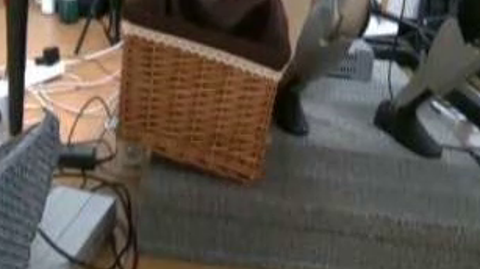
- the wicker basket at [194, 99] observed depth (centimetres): 96.6
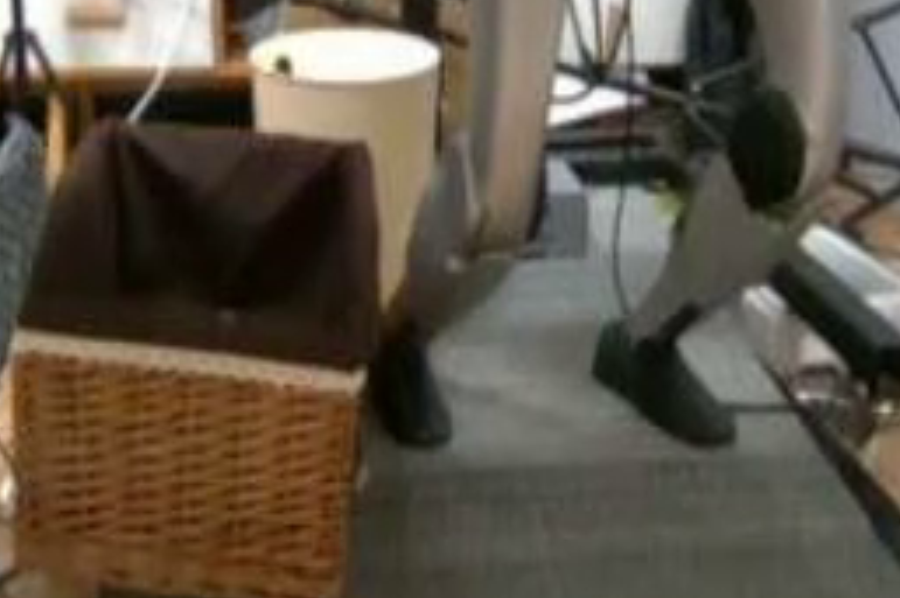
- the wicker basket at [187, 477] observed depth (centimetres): 99.0
